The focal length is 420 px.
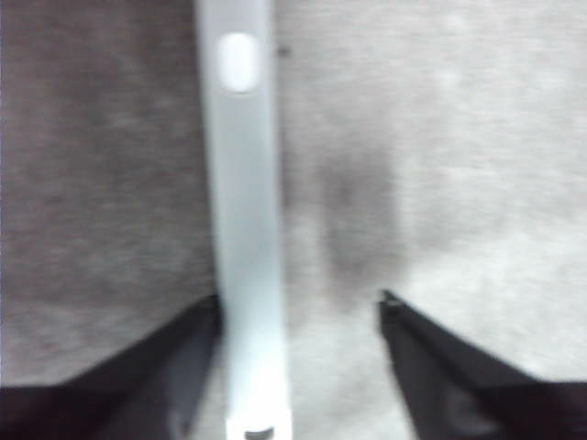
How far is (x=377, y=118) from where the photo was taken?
0.497ft

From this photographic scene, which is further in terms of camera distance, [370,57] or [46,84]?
[370,57]

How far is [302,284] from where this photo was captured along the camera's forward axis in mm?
144

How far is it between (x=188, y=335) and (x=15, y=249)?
0.06m

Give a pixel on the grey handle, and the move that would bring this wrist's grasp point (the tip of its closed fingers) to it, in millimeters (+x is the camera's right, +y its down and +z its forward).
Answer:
(243, 230), offset (-17, -24, -12)

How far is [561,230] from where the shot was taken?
184 mm

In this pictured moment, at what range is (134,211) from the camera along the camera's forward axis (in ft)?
0.41

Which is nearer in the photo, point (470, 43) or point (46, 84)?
point (46, 84)

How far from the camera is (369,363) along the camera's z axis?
154 millimetres

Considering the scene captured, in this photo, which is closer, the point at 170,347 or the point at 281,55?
the point at 170,347

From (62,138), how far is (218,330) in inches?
2.80

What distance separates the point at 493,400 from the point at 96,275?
0.350ft

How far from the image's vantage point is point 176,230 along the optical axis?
0.425 feet

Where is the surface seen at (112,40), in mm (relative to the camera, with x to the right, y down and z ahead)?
(-55, -52, 122)

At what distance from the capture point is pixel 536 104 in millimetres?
176

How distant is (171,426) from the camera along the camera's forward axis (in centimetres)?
9.4

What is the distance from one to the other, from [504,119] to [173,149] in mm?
131

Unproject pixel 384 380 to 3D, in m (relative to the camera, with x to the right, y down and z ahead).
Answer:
(0.032, 0.060, 0.157)
